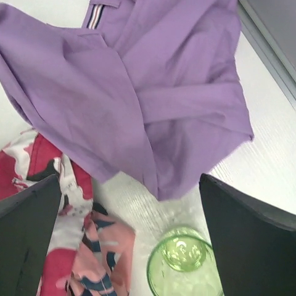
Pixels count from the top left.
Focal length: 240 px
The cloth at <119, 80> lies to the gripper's left.
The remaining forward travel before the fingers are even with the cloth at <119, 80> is 175 mm.
